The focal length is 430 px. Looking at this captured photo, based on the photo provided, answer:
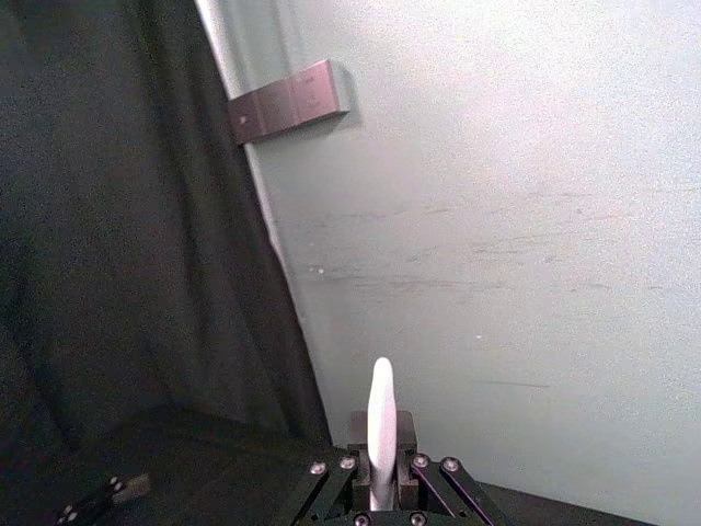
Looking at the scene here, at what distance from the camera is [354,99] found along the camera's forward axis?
766 millimetres

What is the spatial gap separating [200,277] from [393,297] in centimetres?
40.6

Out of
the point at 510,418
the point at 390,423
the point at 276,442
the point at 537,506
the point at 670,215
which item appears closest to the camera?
the point at 390,423

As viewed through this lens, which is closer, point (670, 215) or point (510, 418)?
point (670, 215)

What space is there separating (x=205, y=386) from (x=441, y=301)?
539 millimetres

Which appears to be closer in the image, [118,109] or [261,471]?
[261,471]

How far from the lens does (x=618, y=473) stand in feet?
2.357

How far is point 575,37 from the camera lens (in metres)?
0.568

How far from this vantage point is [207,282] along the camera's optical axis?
0.914 metres

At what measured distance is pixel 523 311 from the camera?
2.364 ft

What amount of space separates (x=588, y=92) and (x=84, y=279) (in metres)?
0.869

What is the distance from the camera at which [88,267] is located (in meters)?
0.781

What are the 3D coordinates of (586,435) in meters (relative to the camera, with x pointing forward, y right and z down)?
(0.726, 0.402, 0.292)

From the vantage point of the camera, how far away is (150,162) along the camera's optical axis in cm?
84.0

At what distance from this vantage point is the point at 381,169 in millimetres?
780

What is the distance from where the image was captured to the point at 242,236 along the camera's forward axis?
923 millimetres

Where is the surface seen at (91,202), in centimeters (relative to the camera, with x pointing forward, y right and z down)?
(77.9, -47.0, -11.2)

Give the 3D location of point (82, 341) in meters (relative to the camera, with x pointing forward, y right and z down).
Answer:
(0.781, -0.488, 0.142)

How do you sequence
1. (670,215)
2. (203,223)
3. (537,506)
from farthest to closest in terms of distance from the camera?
(203,223)
(670,215)
(537,506)

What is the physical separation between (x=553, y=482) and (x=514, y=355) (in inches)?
10.30

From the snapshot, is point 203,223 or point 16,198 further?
point 203,223

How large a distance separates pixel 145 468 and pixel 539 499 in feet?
1.888

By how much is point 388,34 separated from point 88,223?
0.620 m
